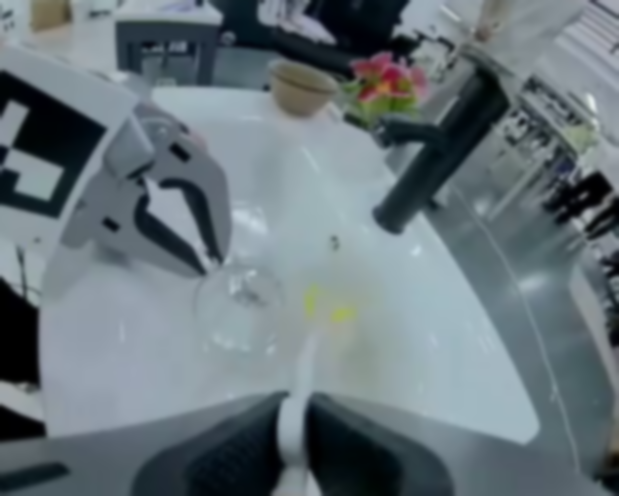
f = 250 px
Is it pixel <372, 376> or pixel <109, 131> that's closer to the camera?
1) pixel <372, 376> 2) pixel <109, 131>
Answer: 2
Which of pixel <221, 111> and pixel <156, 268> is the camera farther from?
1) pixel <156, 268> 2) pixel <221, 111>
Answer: 2
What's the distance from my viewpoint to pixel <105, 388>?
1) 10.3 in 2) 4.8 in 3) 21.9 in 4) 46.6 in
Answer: 2
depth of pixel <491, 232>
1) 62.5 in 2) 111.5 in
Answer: 1
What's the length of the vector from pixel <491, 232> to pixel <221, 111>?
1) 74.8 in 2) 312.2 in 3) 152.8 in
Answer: 1
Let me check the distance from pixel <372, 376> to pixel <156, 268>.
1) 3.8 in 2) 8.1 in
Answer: 2
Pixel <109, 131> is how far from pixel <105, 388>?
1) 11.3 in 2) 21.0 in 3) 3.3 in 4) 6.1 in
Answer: 4
